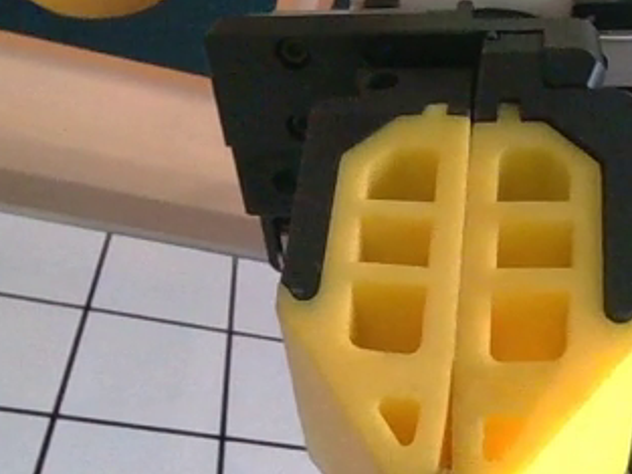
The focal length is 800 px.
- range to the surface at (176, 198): 0.729 metres
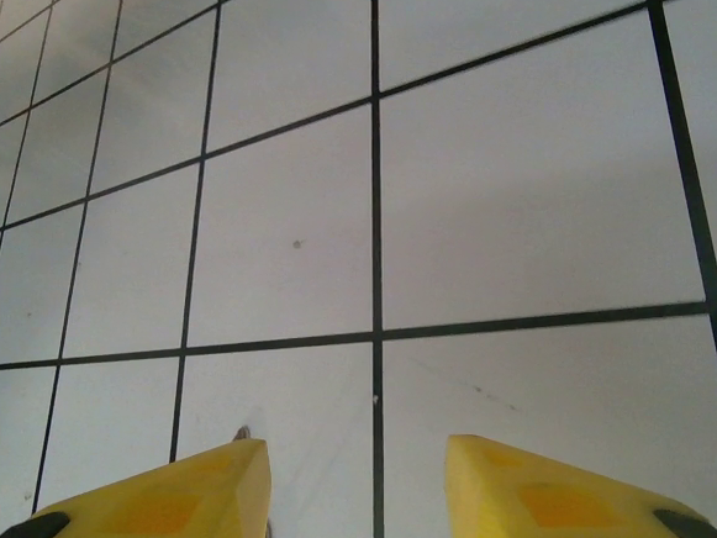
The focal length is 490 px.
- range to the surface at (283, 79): 0.237 metres
